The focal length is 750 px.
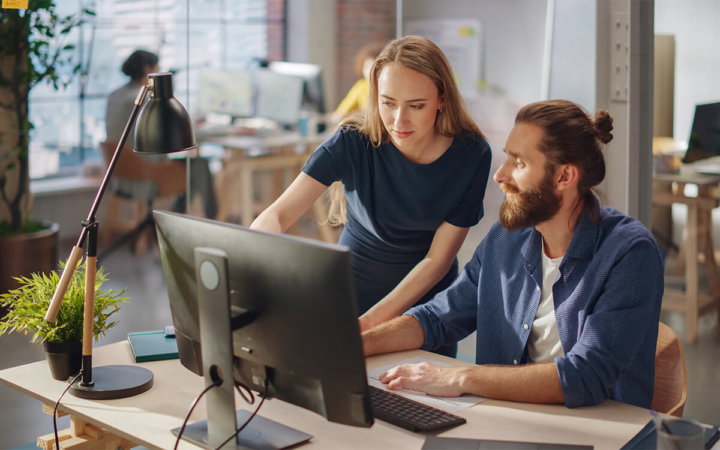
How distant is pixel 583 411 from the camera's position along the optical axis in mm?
1552

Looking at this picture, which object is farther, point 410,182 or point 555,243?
point 410,182

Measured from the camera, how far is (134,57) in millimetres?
3996

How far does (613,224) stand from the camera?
1723mm

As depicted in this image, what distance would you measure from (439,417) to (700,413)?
6.58 feet

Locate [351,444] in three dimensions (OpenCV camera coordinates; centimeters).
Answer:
(-2, 41, 141)

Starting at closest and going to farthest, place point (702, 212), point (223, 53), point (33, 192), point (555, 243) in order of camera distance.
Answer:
point (555, 243), point (702, 212), point (33, 192), point (223, 53)

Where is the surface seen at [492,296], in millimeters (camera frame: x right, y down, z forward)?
(334, 180, 1897)

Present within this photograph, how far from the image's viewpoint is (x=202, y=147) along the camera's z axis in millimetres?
4707

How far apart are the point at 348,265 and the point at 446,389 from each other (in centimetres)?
56

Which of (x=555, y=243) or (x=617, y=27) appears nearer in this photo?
(x=555, y=243)

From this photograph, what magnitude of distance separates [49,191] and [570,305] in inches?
113

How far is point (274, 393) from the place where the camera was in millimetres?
1391

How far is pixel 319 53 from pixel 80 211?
253 cm

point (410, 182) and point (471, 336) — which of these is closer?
point (410, 182)

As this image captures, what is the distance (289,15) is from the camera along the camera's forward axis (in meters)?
5.68

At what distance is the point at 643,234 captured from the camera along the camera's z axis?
1651 mm

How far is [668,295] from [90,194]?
281 centimetres

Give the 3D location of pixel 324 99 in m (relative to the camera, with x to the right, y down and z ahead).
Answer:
(-0.26, -0.93, 5.57)

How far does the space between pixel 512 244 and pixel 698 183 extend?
1410 mm

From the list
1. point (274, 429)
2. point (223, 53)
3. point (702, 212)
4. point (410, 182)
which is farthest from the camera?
point (223, 53)

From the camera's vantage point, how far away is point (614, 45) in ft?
10.3

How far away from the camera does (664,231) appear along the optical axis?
3088 mm
